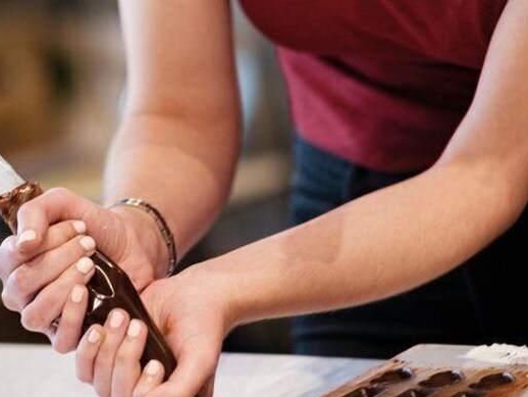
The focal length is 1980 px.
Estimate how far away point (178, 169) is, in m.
1.537
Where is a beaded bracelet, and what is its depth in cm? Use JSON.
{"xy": [157, 224], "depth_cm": 146.4}
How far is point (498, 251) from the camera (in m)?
1.575
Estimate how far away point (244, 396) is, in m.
1.458
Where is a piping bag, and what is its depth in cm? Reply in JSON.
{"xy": [7, 200], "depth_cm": 127.6}
